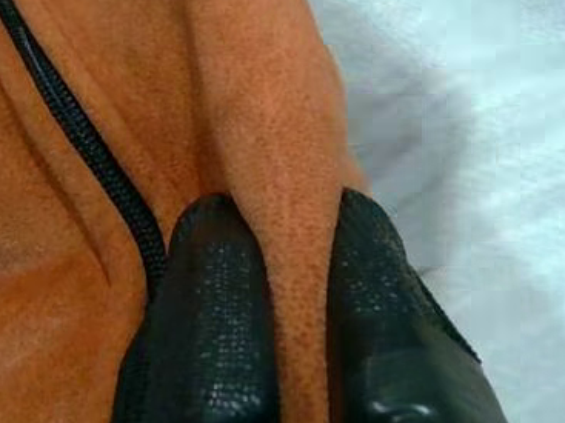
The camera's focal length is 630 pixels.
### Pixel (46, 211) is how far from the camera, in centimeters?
10.6cm

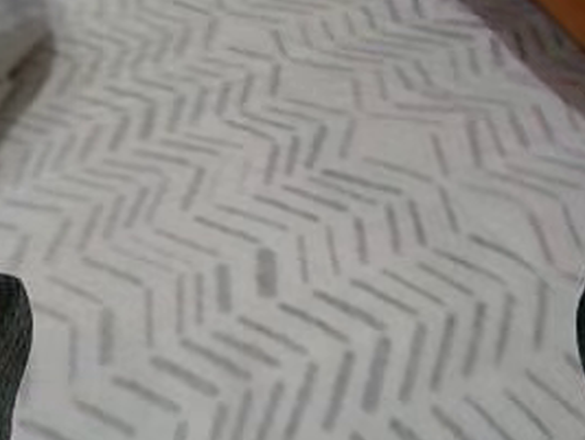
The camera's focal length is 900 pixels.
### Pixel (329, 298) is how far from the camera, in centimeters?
41.0cm

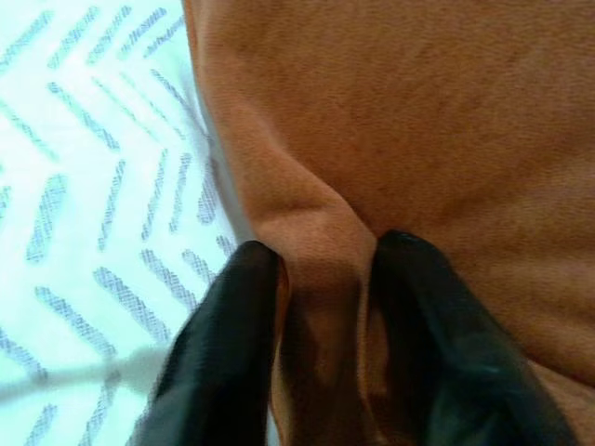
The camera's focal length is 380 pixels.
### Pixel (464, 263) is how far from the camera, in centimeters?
8.9cm

